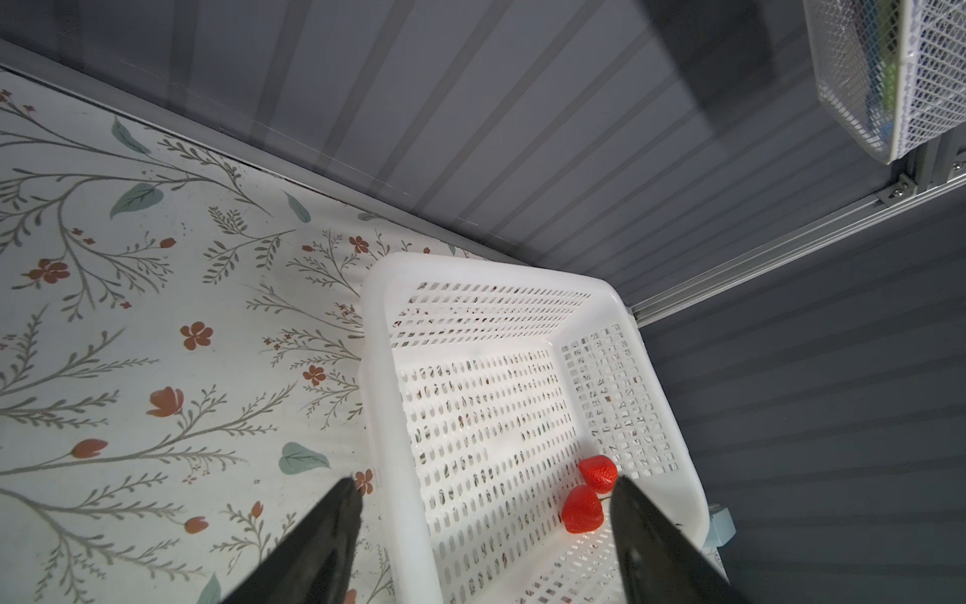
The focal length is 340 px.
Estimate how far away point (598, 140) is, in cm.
36.9
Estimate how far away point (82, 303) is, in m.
0.185
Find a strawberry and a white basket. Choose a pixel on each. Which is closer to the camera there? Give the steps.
Strawberry: at (581, 514), depth ≈ 33.8 cm
White basket: at (511, 384), depth ≈ 38.1 cm
Depths: 33.8 < 38.1
Closer to the camera: strawberry
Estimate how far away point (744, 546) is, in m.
0.588
